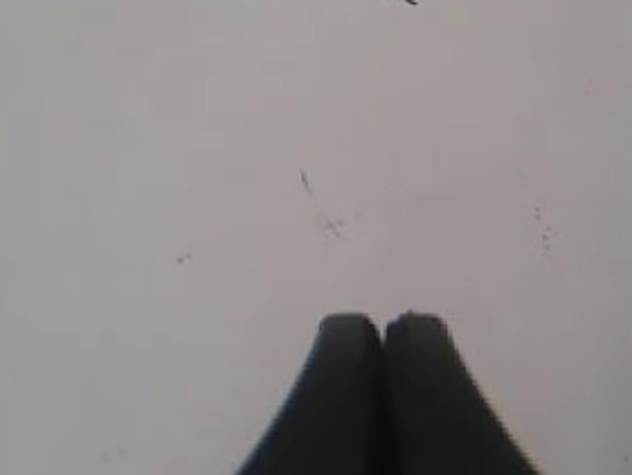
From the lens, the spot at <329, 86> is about 294 mm away.
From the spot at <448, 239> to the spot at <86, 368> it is 87 mm.
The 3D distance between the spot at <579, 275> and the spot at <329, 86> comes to 86 mm.
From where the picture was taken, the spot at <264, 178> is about 279 mm away.
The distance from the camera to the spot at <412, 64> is 296 mm.
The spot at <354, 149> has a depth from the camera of 281 mm.
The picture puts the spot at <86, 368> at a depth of 255 mm.
